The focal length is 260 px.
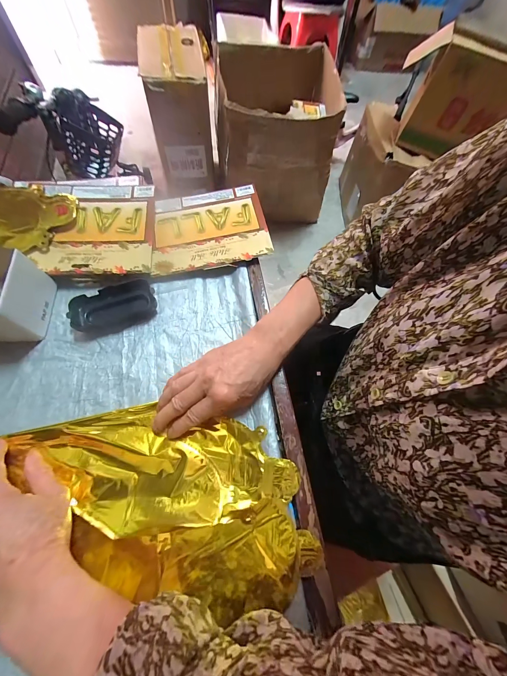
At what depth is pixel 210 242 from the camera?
41.2cm

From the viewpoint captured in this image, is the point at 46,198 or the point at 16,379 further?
the point at 46,198

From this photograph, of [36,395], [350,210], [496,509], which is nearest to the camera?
[496,509]

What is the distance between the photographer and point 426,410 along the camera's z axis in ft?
0.677

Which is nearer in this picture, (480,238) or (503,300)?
(503,300)

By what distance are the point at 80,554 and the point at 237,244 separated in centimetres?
43.7

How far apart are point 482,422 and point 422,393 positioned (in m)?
0.042

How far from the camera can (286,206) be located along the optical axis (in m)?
1.411

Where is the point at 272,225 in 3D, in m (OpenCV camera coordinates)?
(0.100, -0.592, 1.349)

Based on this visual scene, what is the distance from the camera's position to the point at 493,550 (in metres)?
0.163

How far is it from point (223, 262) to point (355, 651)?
40.8 cm

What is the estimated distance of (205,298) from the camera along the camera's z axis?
39.3 cm

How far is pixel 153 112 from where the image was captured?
44.20 inches

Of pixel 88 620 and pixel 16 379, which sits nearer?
pixel 88 620

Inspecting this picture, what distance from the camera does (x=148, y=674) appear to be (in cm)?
15.5

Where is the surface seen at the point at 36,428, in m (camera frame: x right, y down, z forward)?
(-0.260, 0.108, 0.309)

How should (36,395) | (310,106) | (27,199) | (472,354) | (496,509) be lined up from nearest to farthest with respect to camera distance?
(496,509) → (472,354) → (36,395) → (27,199) → (310,106)

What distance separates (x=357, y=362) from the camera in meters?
0.296

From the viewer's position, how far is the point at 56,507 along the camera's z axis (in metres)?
0.247

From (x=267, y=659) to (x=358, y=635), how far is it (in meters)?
0.063

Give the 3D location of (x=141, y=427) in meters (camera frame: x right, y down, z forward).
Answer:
(-0.137, 0.109, 0.314)

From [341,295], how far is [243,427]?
0.207m

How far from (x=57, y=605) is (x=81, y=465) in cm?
12.8
